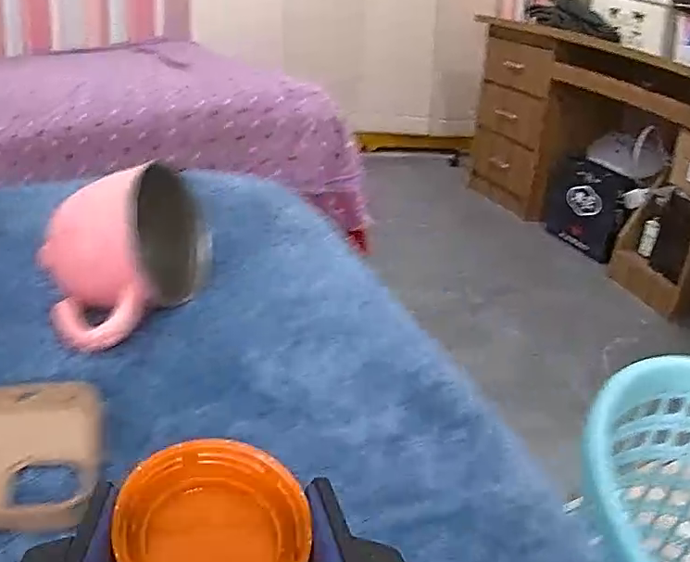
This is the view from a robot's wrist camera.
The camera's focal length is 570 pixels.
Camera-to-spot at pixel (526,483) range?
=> Roughly 0.22 meters.
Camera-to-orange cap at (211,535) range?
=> Roughly 0.11 meters.
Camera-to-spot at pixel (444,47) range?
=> Roughly 2.70 meters.
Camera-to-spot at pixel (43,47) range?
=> Roughly 2.41 meters.
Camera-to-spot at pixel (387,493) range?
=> Roughly 0.20 meters.
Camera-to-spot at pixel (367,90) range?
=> Roughly 2.63 meters.
